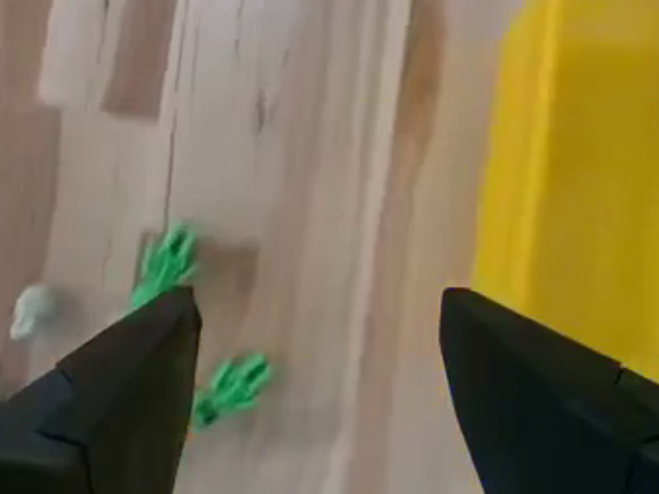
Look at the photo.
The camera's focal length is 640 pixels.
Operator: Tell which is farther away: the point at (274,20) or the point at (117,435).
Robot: The point at (274,20), by depth.
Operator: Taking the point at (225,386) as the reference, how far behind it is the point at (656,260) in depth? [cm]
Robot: It's 4.1 cm farther away.
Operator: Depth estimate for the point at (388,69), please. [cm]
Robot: Around 24.9 cm.
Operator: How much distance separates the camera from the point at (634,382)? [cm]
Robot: I'd say 7.6 cm.
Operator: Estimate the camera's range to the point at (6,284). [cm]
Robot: Roughly 21.6 cm from the viewpoint.
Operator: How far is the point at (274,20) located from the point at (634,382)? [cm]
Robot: About 19.9 cm apart.
